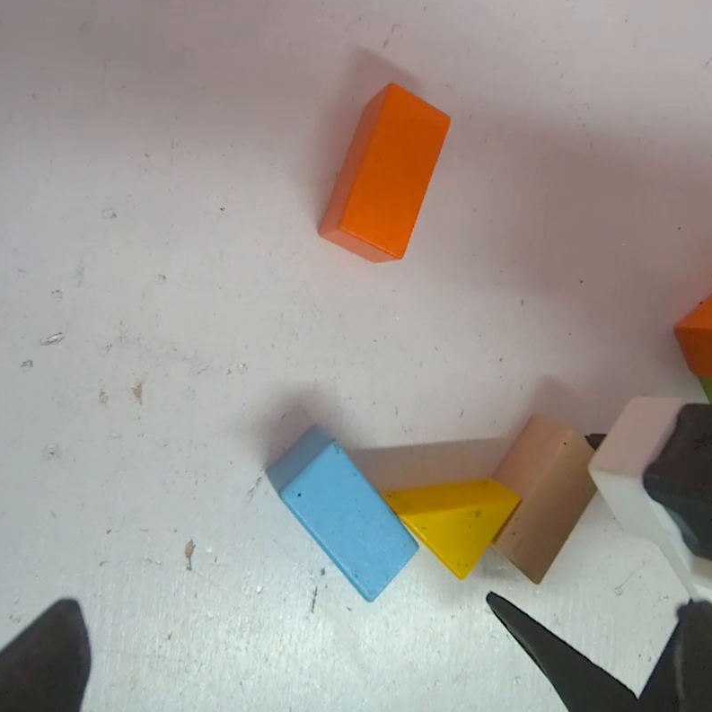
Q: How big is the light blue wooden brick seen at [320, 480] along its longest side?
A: Somewhere around 2.4 inches.
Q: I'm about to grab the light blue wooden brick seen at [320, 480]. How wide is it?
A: Just about 1.1 inches.
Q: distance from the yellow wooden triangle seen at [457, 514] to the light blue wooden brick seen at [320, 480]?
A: It's about 2.4 inches.
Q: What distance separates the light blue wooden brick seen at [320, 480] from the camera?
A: Close to 9.0 inches.
